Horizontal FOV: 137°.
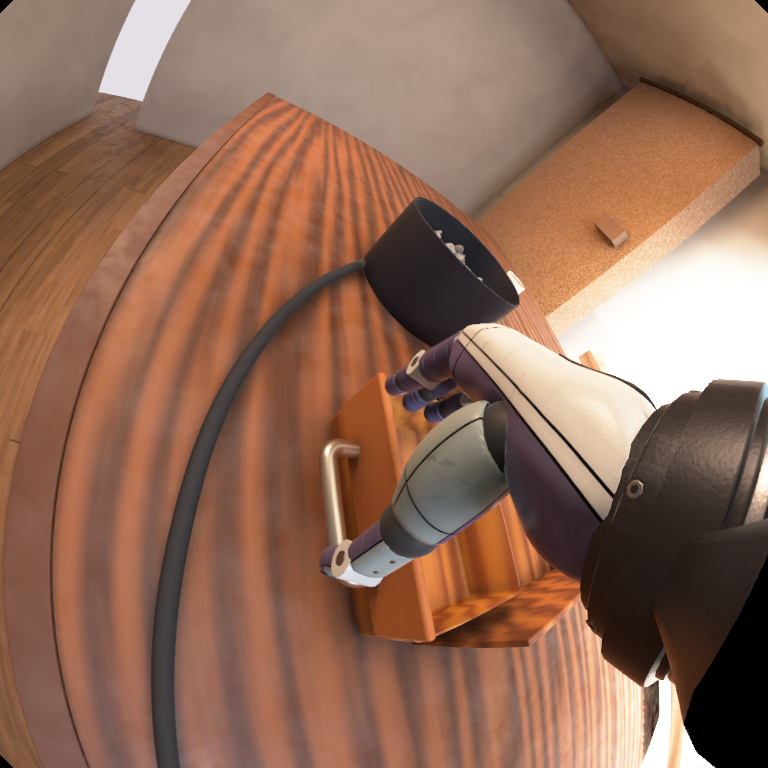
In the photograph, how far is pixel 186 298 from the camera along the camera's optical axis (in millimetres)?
277

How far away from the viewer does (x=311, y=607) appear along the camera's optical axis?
0.21m

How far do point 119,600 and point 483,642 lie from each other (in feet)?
0.85

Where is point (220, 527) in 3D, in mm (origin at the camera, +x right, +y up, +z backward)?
(-121, -106, -200)

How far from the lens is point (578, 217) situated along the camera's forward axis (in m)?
1.43

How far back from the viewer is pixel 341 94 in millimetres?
1536

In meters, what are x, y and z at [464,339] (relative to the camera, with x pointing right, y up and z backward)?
(0.031, 0.017, -0.120)

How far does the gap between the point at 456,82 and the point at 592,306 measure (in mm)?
1805

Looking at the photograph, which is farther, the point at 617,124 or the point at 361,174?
the point at 617,124

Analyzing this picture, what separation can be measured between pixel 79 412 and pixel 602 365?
1.23 m

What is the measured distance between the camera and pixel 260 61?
1201 mm

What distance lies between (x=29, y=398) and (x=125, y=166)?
149.4 centimetres

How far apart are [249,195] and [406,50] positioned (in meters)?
2.09

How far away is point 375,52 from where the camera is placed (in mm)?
1289

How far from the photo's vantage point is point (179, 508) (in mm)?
177

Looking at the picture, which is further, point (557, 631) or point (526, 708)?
point (557, 631)

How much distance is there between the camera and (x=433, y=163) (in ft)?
6.88

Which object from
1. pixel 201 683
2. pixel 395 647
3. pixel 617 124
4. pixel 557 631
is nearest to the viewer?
pixel 201 683

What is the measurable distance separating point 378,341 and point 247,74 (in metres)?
2.29

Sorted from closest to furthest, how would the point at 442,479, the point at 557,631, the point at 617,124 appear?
1. the point at 442,479
2. the point at 557,631
3. the point at 617,124

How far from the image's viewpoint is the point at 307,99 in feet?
5.00

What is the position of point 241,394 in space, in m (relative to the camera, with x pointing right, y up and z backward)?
(-0.128, -0.009, -0.270)

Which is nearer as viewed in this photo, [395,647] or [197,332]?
[395,647]
